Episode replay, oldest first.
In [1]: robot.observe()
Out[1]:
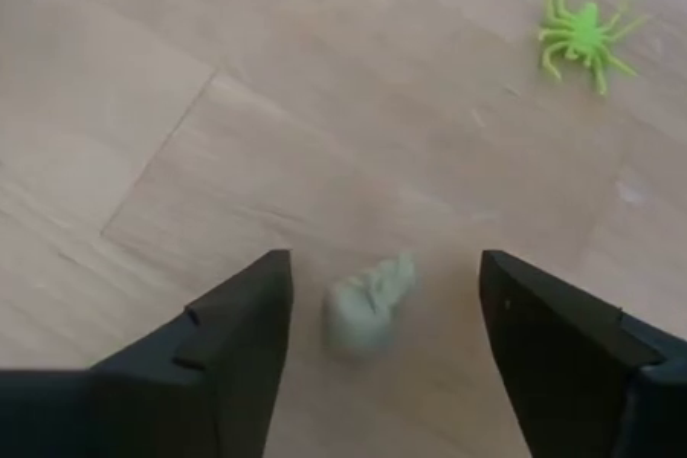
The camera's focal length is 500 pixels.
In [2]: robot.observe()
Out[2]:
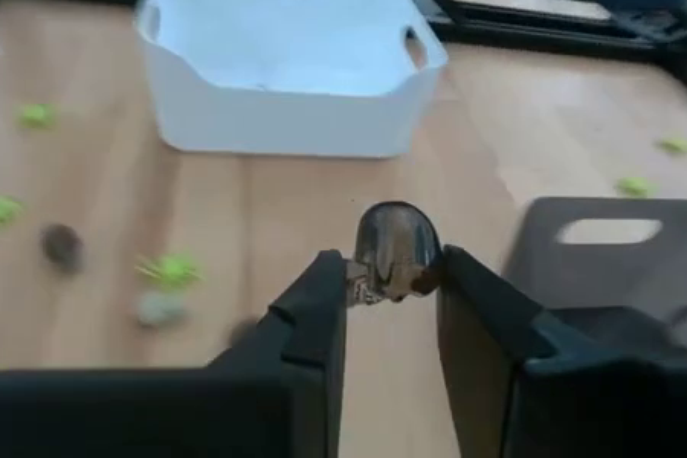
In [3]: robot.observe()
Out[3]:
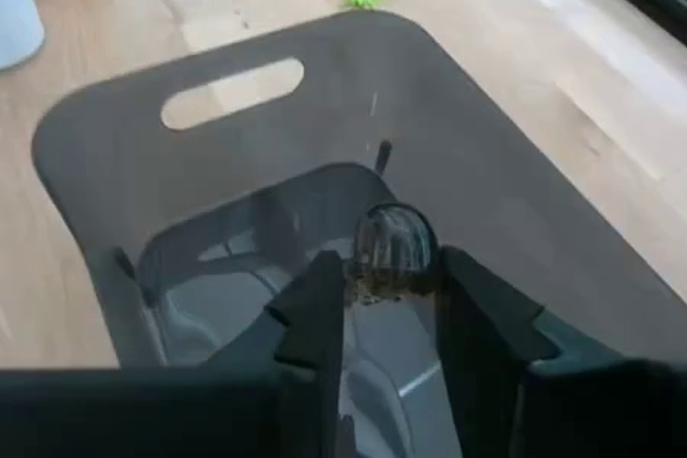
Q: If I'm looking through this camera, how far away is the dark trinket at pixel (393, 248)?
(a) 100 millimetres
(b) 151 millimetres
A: (a)
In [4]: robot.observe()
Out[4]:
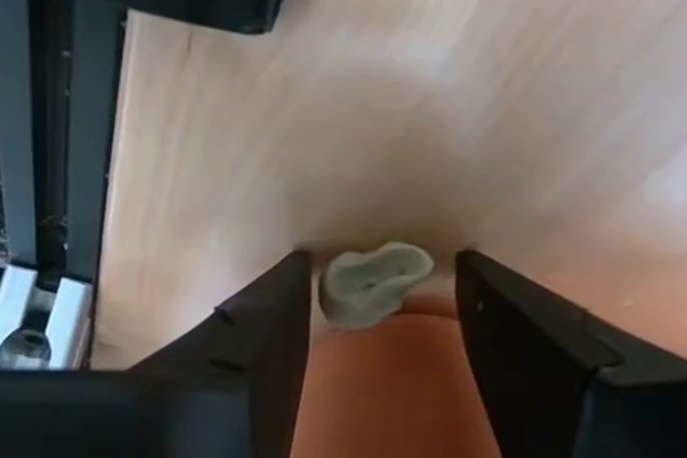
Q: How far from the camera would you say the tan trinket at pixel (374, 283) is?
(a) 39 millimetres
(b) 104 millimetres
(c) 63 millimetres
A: (b)
